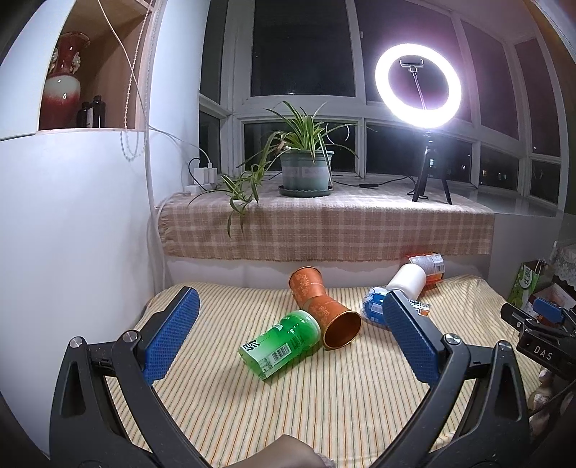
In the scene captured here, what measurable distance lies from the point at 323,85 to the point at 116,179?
1.099m

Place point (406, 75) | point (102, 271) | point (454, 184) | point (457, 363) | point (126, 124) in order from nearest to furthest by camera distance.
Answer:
point (457, 363) → point (102, 271) → point (126, 124) → point (406, 75) → point (454, 184)

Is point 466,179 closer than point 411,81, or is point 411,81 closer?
point 411,81

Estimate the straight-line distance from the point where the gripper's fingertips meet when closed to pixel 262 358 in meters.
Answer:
0.179

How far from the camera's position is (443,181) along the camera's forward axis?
19.39 inches

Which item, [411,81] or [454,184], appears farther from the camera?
[454,184]

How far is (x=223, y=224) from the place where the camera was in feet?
1.584

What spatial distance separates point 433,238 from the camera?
46.7cm

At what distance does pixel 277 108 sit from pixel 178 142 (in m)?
0.661

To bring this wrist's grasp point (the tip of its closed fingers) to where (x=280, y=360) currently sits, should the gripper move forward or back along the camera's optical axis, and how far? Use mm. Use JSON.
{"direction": "forward", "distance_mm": 133}

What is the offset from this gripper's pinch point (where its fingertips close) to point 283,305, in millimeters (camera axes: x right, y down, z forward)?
(-12, 125, 309)

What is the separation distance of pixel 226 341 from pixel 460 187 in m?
1.541

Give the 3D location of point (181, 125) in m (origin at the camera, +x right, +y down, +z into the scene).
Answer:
(-0.334, -0.320, 0.576)

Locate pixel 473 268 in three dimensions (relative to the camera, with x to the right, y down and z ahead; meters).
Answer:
(0.561, 0.121, 0.494)

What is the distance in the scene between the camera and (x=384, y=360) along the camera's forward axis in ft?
0.921

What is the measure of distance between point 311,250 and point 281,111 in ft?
2.881

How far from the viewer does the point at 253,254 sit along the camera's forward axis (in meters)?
0.503

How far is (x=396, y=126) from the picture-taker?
106.4cm

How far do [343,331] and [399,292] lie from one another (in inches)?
11.31

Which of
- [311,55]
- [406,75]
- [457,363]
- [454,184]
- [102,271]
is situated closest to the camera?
[457,363]

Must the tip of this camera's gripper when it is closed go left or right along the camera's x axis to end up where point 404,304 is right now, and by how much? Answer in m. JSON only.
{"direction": "right", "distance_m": 0.052}

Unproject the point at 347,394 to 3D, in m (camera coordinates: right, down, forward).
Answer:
(0.080, 0.226, 0.231)

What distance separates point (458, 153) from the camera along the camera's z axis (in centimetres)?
108.8

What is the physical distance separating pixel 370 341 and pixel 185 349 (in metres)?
0.317

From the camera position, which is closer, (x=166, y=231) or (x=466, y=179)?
(x=166, y=231)

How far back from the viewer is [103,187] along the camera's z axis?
312 millimetres

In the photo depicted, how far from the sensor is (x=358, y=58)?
932mm
